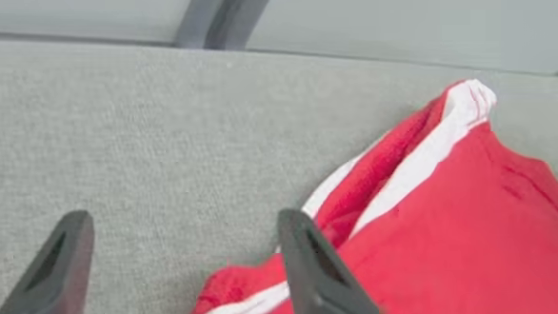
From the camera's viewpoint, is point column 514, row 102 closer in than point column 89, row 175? no
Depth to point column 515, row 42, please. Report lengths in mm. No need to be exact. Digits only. 632
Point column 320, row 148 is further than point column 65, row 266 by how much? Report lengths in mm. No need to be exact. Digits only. 210
